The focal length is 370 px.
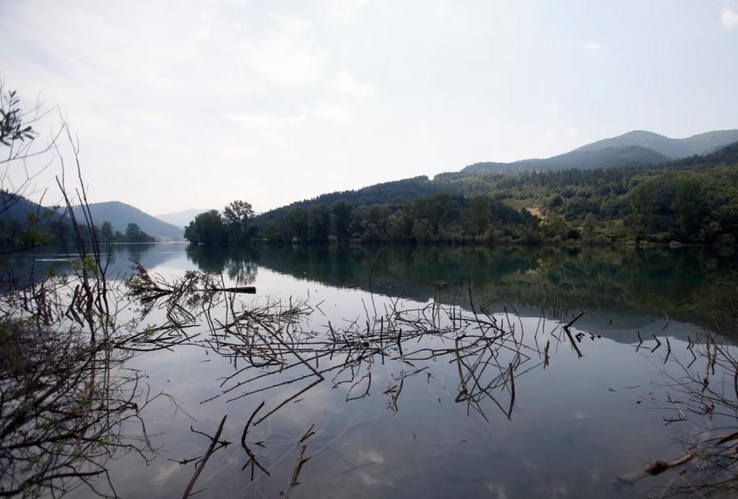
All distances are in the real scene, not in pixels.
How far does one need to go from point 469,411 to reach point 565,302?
1405 cm

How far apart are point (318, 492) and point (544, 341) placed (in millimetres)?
10115

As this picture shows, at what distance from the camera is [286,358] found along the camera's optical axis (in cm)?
1095

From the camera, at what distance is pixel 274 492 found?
5188mm

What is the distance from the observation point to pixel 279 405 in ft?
23.8

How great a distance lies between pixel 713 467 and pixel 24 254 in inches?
3042

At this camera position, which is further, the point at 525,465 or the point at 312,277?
the point at 312,277

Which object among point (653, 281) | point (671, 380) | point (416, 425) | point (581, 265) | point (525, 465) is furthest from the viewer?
point (581, 265)

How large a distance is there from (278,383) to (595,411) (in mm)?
7077

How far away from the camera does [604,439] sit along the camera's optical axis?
667 cm

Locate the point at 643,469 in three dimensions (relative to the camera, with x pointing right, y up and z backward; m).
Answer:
(4.17, -3.34, -5.63)

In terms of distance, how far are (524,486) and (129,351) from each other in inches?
458

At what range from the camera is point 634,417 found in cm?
751

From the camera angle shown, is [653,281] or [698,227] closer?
[653,281]

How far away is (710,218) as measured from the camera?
6138 cm

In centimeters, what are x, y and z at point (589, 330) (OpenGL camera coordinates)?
(840, -307, -1409)

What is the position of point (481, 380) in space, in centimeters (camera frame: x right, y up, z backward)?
(283, -328, -930)

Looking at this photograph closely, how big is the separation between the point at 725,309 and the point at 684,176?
82.2 m

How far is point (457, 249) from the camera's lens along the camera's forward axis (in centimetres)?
7025

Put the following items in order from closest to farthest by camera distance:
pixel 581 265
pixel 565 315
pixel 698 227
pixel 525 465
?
pixel 525 465, pixel 565 315, pixel 581 265, pixel 698 227

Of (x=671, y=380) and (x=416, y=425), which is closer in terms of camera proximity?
(x=416, y=425)

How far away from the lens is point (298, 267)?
132 ft

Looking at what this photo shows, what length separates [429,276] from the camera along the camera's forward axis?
2989 centimetres
